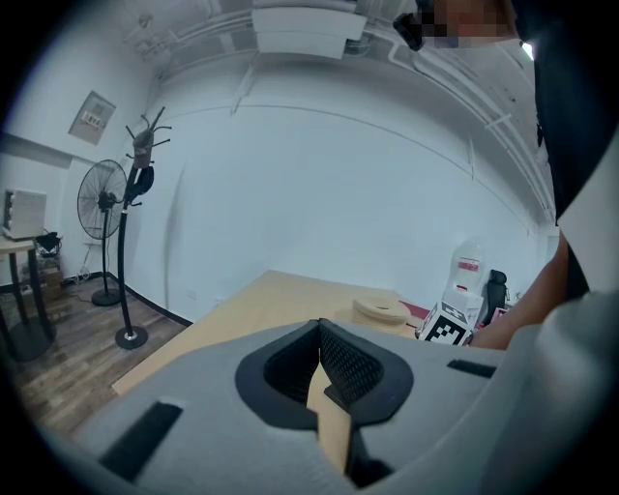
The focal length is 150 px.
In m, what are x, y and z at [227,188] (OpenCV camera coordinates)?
(-0.655, -0.456, 0.985)

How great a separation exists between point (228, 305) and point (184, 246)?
1.00m

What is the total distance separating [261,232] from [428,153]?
1.65 m

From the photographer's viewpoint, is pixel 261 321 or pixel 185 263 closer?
pixel 261 321

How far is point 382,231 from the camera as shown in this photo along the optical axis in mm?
1034

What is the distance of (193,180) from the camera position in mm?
969

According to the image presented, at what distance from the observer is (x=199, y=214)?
98.8 cm

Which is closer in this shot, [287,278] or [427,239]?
[287,278]

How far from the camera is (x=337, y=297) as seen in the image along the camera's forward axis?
733 millimetres

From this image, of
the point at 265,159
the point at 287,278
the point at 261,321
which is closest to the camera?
the point at 261,321

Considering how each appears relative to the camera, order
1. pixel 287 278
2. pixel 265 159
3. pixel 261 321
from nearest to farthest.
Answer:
pixel 261 321 < pixel 287 278 < pixel 265 159

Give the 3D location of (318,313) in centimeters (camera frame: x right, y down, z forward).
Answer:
(2.1, 25.2, 52.3)

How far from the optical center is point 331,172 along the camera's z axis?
1.00 m

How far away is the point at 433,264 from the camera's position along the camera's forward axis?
1061mm

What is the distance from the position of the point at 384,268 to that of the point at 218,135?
1780 mm

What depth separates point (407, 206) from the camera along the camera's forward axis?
3.384 ft

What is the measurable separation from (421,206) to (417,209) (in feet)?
0.17

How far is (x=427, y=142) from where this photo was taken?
1011 millimetres

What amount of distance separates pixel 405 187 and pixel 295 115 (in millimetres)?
1086

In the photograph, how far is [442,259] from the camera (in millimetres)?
1062

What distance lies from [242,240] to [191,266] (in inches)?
20.81

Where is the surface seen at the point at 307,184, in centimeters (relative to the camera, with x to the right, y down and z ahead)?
(-4.4, -45.5, 100.2)

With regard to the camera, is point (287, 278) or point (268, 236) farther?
point (268, 236)
